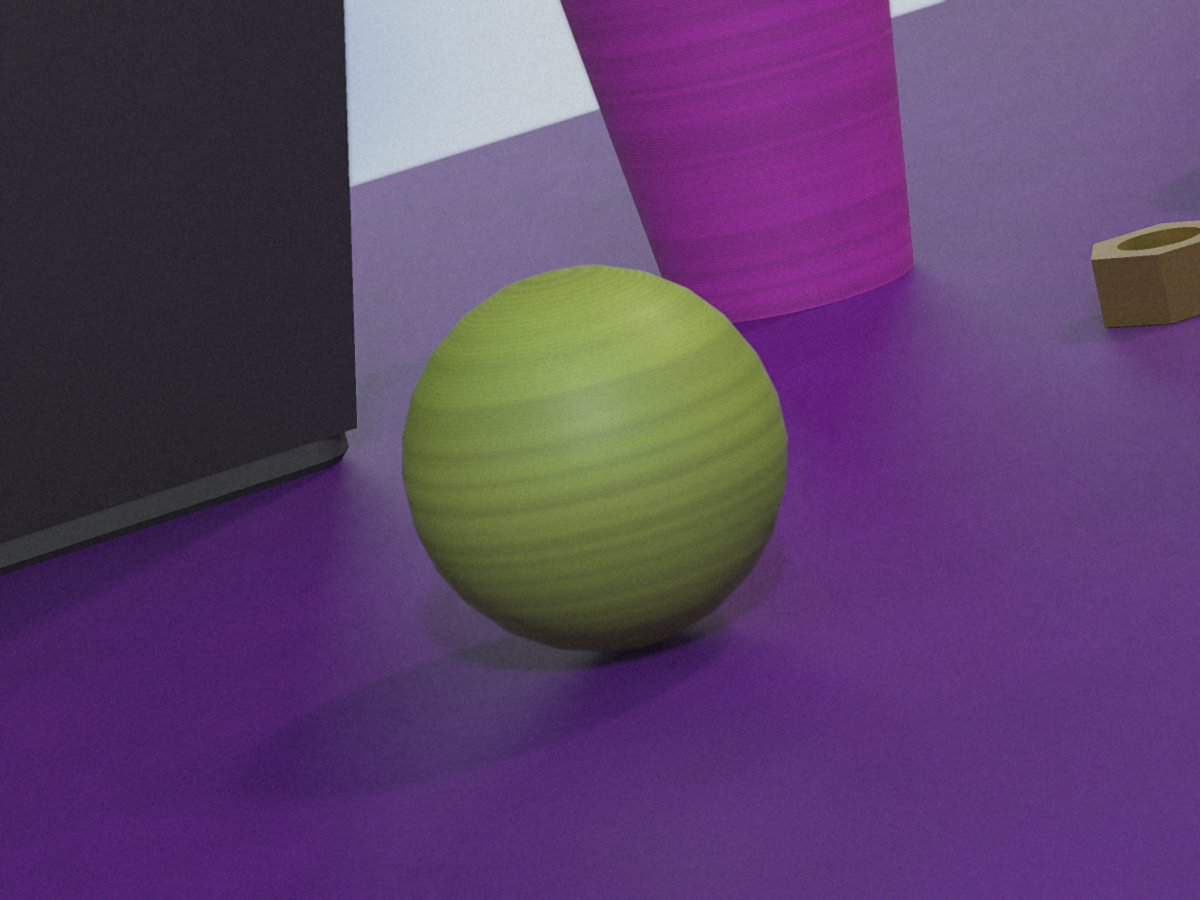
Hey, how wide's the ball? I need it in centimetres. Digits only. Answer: 5.5
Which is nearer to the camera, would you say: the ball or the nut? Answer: ball
